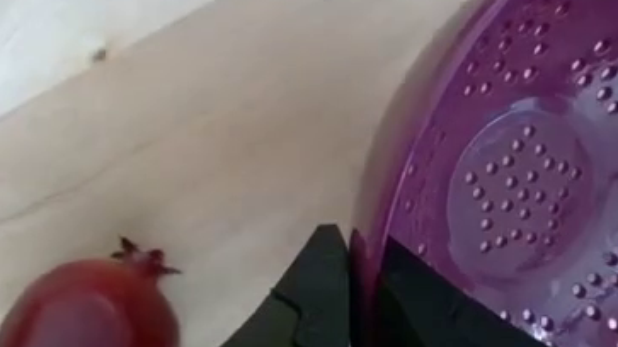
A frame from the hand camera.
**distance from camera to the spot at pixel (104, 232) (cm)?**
Depth: 16.8 centimeters.

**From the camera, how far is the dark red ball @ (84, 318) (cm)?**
It's about 13.6 centimeters away.

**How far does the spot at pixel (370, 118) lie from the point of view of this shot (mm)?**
The spot at pixel (370, 118) sits about 197 millimeters away.

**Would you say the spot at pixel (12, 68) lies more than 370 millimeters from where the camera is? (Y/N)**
N

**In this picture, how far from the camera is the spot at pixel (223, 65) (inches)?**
That's 6.9 inches.

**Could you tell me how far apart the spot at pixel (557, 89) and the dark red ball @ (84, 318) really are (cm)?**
Roughly 13.2 centimeters in a straight line.

